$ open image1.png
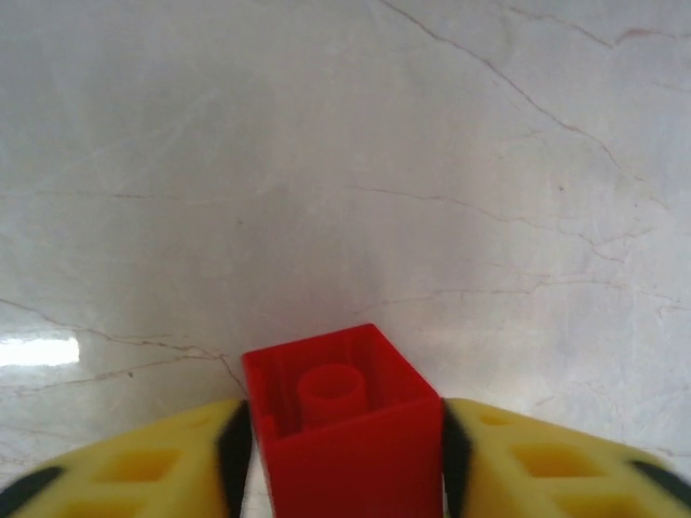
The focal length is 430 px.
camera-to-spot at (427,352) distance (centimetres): 10.8
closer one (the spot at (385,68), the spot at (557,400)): spot at (385,68)
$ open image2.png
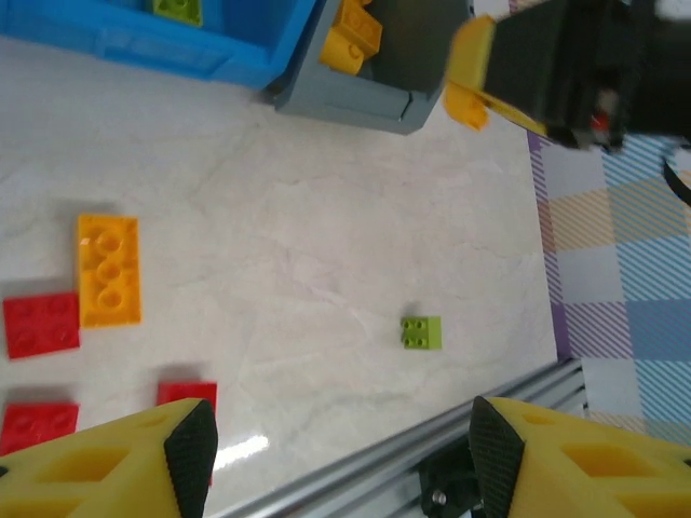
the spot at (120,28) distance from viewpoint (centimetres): 22.7
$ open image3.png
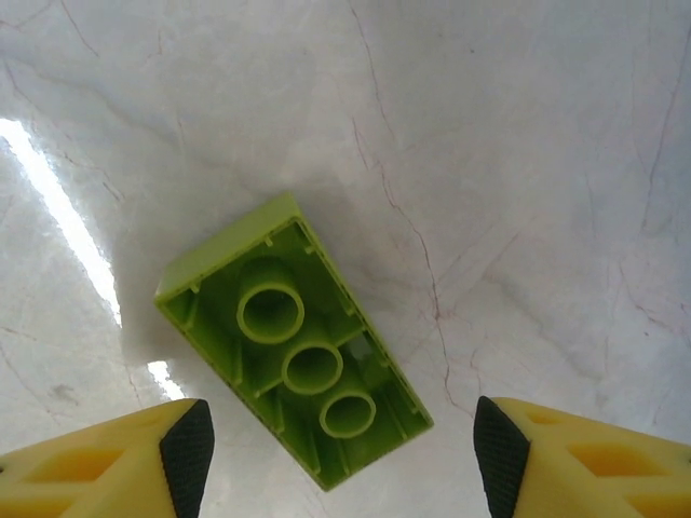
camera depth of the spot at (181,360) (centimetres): 10.6
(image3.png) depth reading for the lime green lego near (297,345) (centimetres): 8.7
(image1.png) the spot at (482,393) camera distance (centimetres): 11.8
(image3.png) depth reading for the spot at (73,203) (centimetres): 8.8
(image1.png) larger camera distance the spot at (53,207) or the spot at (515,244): spot at (515,244)
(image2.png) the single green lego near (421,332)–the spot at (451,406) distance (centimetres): 11.3
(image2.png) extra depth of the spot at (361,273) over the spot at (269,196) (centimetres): 5.4
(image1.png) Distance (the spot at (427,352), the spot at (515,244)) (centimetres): 3.5
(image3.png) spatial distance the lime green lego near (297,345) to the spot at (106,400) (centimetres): 5.6
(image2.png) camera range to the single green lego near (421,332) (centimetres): 40.4
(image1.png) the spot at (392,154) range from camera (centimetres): 9.0
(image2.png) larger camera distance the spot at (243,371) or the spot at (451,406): spot at (451,406)
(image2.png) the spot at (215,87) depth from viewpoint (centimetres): 31.9
